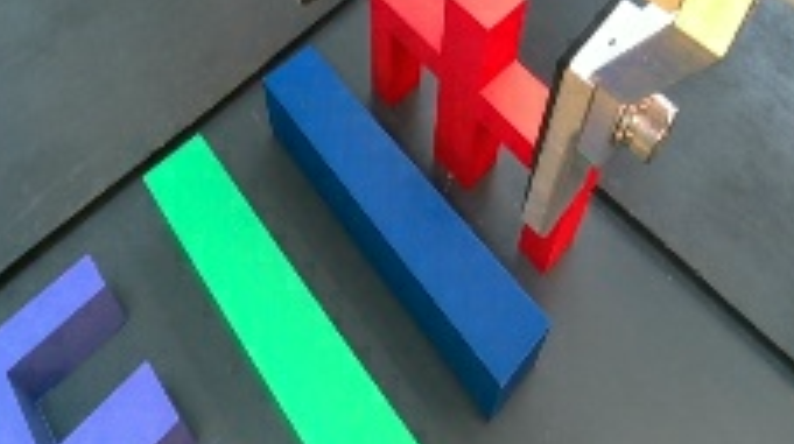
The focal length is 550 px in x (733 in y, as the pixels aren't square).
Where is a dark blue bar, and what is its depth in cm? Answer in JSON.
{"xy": [463, 298], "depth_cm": 27.2}
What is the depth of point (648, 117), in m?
0.112
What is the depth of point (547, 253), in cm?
30.8
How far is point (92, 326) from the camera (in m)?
0.289
